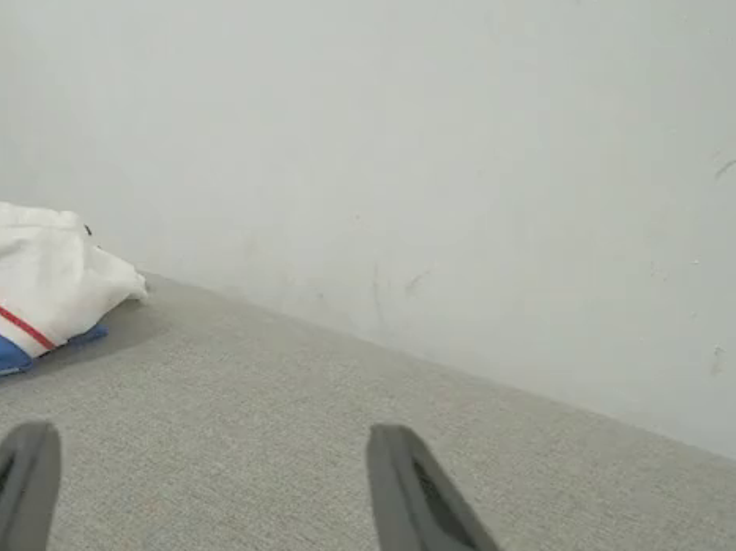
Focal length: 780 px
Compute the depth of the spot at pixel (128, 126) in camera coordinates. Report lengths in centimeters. 80.3 centimeters
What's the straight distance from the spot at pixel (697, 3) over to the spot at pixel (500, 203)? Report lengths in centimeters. 16.8 centimeters
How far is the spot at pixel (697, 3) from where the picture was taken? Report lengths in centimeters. 52.2 centimeters
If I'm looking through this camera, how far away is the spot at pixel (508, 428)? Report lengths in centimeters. 40.4 centimeters
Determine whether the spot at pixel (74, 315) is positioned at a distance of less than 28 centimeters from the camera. nope
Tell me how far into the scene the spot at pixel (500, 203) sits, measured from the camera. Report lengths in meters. 0.613 meters
